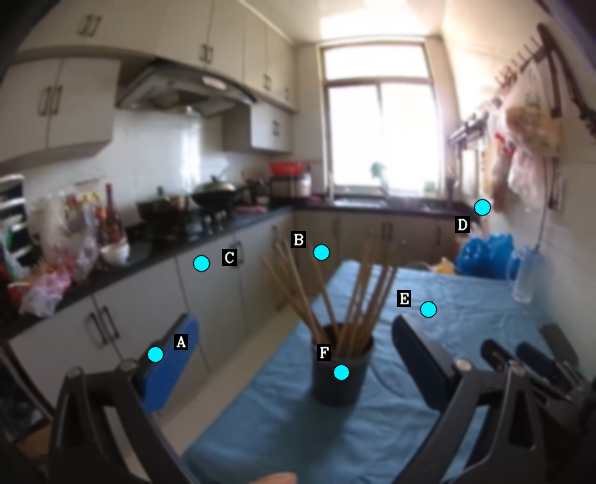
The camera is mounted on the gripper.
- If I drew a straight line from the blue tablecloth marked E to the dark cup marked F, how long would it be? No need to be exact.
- About 35 cm apart.
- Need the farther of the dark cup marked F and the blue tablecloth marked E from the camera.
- It would be the blue tablecloth.
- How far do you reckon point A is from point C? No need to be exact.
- It's about 97 cm.
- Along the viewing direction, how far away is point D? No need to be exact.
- Somewhere near 117 cm.
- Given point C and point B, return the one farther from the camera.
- Point B is the more distant one.
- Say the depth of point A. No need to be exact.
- It's roughly 7 cm from the lens.
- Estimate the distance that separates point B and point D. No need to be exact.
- The distance is about 130 cm.
